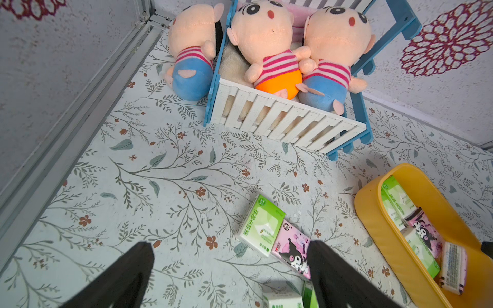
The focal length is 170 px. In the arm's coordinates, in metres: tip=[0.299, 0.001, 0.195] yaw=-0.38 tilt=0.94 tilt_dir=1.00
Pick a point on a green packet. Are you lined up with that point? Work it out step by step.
Green packet: at (261, 226)
Spot straight below the gripper: (204, 244)
Error right in the image ≈ 0.083 m
Error up in the image ≈ 0.024 m
Image right, in the arm's axes = (cos(yaw), sin(yaw)) = (cos(-0.38), sin(-0.38)) = (0.929, -0.371)
Image up, in the arm's axes = (-sin(yaw), cos(yaw)) = (0.371, 0.929)
Move = error right × image right + error up × image up = 0.083 × (0.929, -0.371) + 0.024 × (0.371, 0.929) = (0.086, -0.008) m
Target = tip + move = (0.299, 0.001) + (0.086, -0.008) = (0.385, -0.007) m
Length of the move = √(0.086² + (-0.008)²) = 0.086 m
Lined up (within 0.02 m)? 0.086 ≥ 0.02, so no
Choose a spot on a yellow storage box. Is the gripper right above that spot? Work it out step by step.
Yellow storage box: at (427, 294)
Spot straight below the gripper: (204, 244)
Error right in the image ≈ 0.359 m
Error up in the image ≈ -0.069 m
Image right, in the arm's axes = (cos(yaw), sin(yaw)) = (cos(-0.38), sin(-0.38)) = (0.929, -0.371)
Image up, in the arm's axes = (-sin(yaw), cos(yaw)) = (0.371, 0.929)
Move = error right × image right + error up × image up = 0.359 × (0.929, -0.371) + (-0.069) × (0.371, 0.929) = (0.308, -0.197) m
Target = tip + move = (0.299, 0.001) + (0.308, -0.197) = (0.607, -0.196) m
Length of the move = √(0.308² + (-0.197)²) = 0.366 m
Lined up (within 0.02 m)? 0.366 ≥ 0.02, so no
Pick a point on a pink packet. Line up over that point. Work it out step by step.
Pink packet: at (291, 242)
Spot straight below the gripper: (204, 244)
Error right in the image ≈ 0.133 m
Error up in the image ≈ 0.002 m
Image right, in the arm's axes = (cos(yaw), sin(yaw)) = (cos(-0.38), sin(-0.38)) = (0.929, -0.371)
Image up, in the arm's axes = (-sin(yaw), cos(yaw)) = (0.371, 0.929)
Move = error right × image right + error up × image up = 0.133 × (0.929, -0.371) + 0.002 × (0.371, 0.929) = (0.124, -0.047) m
Target = tip + move = (0.299, 0.001) + (0.124, -0.047) = (0.423, -0.046) m
Length of the move = √(0.124² + (-0.047)²) = 0.133 m
Lined up before moving (within 0.02 m)? 0.133 ≥ 0.02, so no
